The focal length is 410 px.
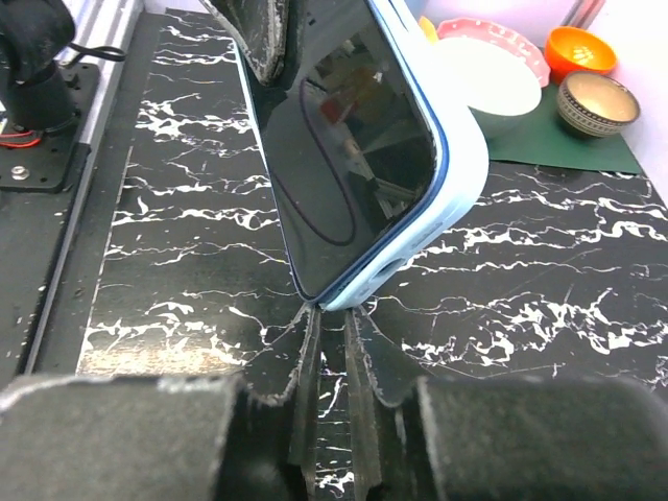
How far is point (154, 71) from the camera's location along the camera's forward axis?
0.53 m

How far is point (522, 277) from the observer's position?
455 mm

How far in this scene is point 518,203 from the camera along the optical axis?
20.33 inches

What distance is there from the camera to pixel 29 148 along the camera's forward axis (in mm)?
416

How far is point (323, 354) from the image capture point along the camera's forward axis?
1.204 feet

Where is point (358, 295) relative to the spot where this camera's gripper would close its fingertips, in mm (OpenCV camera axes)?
(7, -8, -34)

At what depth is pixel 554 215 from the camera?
517 mm

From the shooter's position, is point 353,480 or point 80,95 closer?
point 353,480

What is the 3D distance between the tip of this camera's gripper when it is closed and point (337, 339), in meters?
0.24

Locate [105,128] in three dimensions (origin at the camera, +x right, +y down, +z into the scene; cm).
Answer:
(-26.7, -14.5, 46.6)

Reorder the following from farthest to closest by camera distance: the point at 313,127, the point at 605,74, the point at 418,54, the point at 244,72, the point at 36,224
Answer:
the point at 605,74 → the point at 36,224 → the point at 244,72 → the point at 313,127 → the point at 418,54

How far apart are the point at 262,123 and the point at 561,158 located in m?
0.55

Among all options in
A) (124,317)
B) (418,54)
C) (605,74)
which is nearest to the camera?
(418,54)

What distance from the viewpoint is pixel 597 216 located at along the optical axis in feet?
1.74

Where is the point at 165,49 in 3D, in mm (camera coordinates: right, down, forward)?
(-235, -280, 552)

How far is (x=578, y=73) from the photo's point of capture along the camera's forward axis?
594mm

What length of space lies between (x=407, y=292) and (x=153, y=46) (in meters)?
0.48

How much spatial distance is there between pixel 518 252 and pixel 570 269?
0.07m

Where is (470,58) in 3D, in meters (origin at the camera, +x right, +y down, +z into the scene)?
(0.182, -0.270, 0.559)

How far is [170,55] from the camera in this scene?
1.794ft

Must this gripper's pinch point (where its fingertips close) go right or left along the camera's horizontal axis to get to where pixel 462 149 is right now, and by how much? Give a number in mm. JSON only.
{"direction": "right", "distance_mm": 27}

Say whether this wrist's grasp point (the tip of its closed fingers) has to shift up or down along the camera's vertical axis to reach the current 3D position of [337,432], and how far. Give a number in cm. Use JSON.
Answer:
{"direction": "down", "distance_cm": 12.7}

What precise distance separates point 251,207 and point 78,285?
177 millimetres

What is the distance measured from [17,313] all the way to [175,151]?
0.22m

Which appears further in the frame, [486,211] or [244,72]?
[486,211]

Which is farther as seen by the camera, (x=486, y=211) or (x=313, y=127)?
(x=486, y=211)
